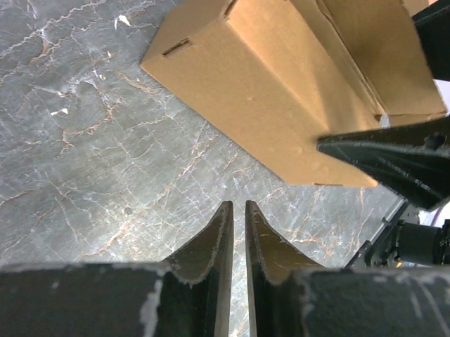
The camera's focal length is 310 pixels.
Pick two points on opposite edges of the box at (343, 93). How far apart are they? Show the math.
Actual span ~ 19.8 cm
Edges: (173, 93), (437, 93)
Span in the image = 437 - 173 = 264 px
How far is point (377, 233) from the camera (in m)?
0.466
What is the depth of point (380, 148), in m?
0.170
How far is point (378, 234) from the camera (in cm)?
46.9
